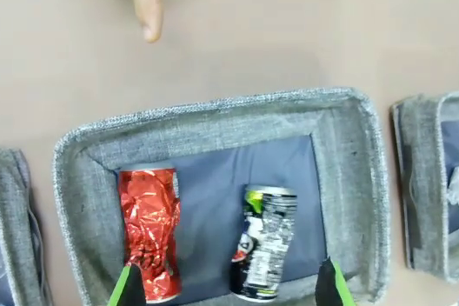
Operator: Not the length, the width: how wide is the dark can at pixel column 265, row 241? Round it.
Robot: Approximately 0.05 metres.
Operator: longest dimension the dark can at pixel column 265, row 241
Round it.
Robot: Somewhere around 0.11 metres.
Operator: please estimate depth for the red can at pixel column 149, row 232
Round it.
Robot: It's about 0.28 metres away.
